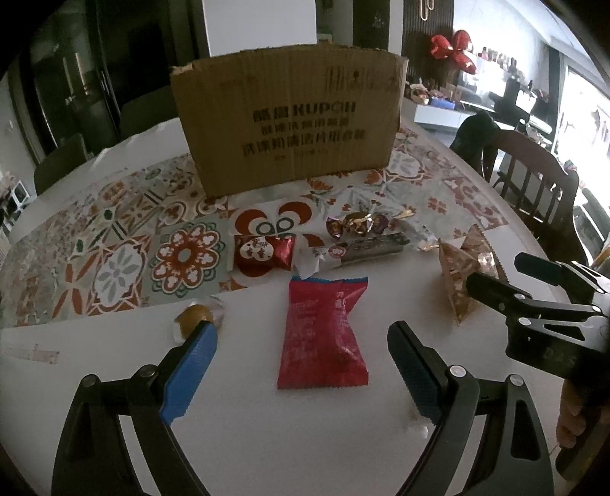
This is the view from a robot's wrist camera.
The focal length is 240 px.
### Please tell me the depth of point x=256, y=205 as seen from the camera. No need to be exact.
About 24cm

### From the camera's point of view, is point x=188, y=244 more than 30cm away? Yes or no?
No

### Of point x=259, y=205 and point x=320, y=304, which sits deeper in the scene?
Point x=259, y=205

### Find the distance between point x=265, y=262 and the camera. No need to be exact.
About 18cm

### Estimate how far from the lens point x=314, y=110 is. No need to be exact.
About 19cm

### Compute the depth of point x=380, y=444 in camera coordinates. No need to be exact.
About 11cm

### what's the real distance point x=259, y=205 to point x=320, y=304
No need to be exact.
About 13cm

